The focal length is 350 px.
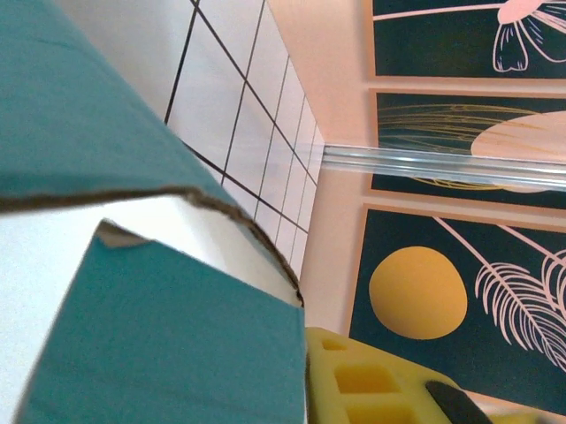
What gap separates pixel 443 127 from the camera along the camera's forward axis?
58.1cm

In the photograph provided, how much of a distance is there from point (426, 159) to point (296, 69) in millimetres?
348

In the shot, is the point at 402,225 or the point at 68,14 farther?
the point at 402,225

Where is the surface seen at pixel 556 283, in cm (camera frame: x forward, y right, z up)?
(62.4, 49.6, -12.5)

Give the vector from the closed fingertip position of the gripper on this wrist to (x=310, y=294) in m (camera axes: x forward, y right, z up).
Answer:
(0.629, 0.059, -0.132)

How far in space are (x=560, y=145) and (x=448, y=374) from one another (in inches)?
17.30

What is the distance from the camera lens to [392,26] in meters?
0.379

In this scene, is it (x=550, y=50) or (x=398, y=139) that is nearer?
(x=550, y=50)

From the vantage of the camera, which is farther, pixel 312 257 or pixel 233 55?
pixel 312 257

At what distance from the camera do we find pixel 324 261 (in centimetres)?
73.1

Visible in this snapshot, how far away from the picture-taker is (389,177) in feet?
2.417

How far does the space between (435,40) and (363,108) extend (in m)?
0.186

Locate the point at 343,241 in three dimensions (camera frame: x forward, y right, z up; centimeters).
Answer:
(73.1, 13.0, -5.8)

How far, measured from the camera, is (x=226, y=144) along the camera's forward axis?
33.5 centimetres

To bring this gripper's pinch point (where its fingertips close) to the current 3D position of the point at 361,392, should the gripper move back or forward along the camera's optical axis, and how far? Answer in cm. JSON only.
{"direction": "back", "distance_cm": 2.7}

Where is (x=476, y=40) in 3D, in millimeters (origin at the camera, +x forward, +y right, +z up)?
(375, 211, 188)

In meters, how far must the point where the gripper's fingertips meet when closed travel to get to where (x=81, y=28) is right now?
0.182

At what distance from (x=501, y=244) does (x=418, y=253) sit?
152 millimetres

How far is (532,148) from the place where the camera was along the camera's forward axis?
1.940 ft

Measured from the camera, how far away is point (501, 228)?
665 millimetres

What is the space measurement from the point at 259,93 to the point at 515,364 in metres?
0.638

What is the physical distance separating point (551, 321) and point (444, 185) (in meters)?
0.304

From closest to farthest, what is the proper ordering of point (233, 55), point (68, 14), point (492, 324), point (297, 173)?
1. point (68, 14)
2. point (233, 55)
3. point (297, 173)
4. point (492, 324)

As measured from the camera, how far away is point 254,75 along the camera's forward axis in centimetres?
37.1

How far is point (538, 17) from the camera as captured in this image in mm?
332

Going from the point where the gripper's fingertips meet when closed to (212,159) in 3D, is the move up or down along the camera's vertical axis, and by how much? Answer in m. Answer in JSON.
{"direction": "up", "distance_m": 0.083}

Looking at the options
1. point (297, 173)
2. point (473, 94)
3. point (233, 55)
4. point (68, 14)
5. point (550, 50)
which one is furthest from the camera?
point (297, 173)
